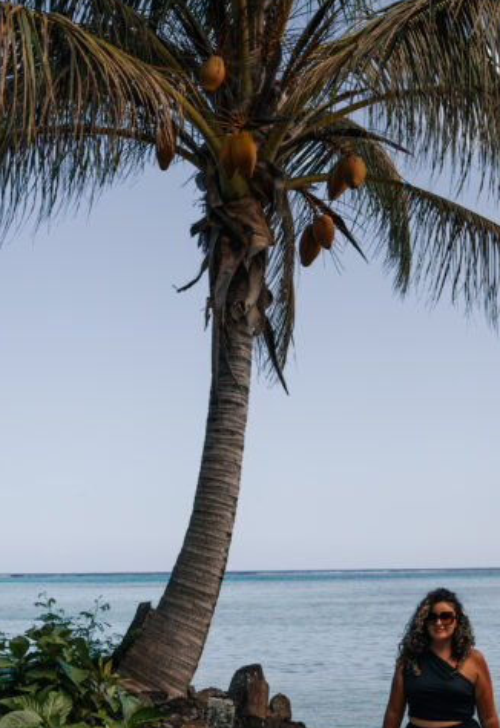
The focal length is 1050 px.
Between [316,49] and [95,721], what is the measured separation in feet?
18.3

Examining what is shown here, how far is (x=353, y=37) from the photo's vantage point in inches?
334

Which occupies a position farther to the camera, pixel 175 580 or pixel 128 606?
pixel 128 606

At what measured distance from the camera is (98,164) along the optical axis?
7.71 metres

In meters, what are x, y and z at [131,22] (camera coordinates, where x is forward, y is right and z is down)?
(7.91, -0.80, -2.34)

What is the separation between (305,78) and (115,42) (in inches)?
55.4

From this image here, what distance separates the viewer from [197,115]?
8.02 meters

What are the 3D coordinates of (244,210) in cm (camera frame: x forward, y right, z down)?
(821, -2, -113)

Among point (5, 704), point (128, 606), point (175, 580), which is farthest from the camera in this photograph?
point (128, 606)

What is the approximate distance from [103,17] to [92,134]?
39.7 inches

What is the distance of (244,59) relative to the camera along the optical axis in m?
8.28

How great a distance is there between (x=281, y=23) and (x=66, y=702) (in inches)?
215

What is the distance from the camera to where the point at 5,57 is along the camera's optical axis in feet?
19.7

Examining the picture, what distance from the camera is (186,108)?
7.92 metres

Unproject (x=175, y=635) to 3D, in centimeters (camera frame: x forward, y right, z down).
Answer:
(771, -56, 202)

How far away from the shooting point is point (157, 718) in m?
5.16

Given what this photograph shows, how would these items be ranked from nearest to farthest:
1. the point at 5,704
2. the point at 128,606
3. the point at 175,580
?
the point at 5,704 < the point at 175,580 < the point at 128,606

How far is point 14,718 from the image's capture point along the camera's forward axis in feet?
16.4

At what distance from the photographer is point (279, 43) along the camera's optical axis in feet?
27.8

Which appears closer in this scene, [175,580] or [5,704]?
[5,704]

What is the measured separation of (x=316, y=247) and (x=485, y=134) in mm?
1557

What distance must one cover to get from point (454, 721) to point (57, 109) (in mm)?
5033
